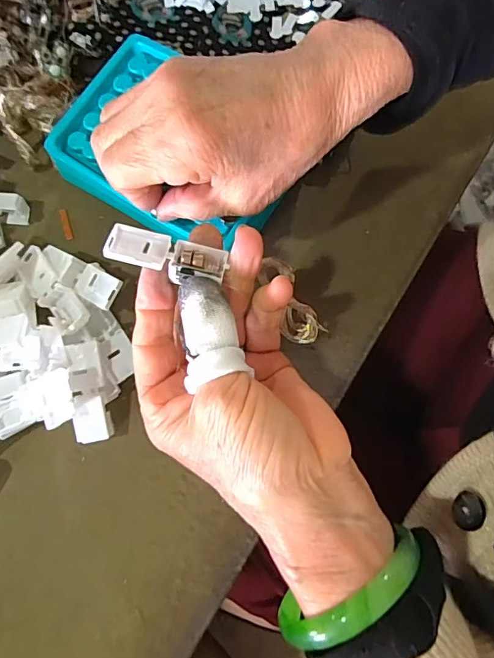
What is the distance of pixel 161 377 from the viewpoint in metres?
0.22

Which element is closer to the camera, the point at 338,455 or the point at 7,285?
the point at 338,455

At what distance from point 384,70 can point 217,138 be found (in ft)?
0.27

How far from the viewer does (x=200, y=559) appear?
25.1 cm

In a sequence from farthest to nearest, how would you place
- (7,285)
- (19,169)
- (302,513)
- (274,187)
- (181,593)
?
(19,169)
(7,285)
(181,593)
(274,187)
(302,513)

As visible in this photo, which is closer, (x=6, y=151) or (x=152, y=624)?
(x=152, y=624)

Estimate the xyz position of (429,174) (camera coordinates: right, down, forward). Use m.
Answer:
(0.122, -0.103, 0.308)

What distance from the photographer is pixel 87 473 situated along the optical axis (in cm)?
26.5

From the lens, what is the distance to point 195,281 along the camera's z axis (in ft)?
0.68

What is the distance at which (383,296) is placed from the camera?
28.5cm

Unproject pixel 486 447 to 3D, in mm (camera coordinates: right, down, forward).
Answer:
(138, 68, 269)

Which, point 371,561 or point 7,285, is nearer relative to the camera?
point 371,561

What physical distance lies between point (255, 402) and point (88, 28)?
0.986 feet

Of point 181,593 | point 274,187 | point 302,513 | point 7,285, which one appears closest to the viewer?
point 302,513

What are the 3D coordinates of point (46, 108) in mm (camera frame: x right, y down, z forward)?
(-129, -143, 298)

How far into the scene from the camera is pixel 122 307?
28.8cm

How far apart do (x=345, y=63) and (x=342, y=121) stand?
0.02 m

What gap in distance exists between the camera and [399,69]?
0.673 feet

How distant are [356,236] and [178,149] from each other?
0.472ft

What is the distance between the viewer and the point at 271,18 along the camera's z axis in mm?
334

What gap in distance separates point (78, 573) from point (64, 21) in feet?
1.17

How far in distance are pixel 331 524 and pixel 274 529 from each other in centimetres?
2.4

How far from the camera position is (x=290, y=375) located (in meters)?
0.24
